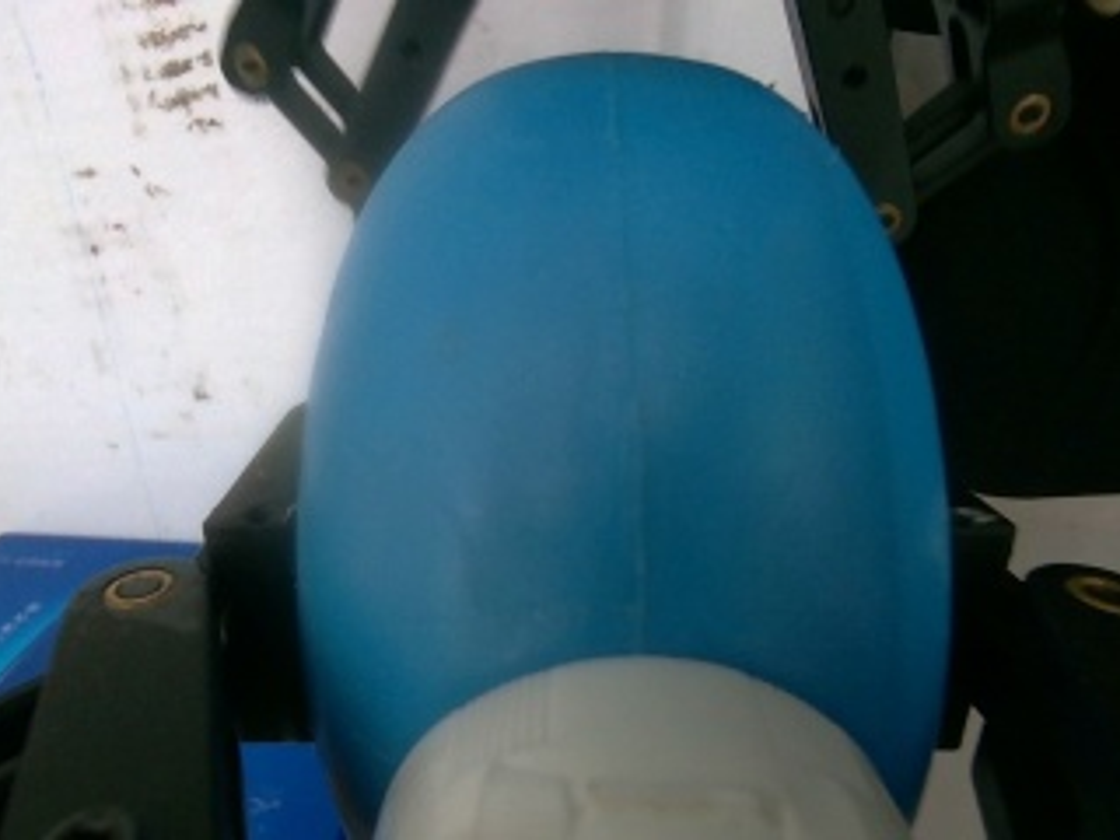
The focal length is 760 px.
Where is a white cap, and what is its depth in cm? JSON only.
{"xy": [631, 775], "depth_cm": 5.0}
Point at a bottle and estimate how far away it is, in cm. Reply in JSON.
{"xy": [631, 435], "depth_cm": 6.4}
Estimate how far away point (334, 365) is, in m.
0.074
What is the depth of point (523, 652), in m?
0.062
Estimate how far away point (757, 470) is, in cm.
6.4
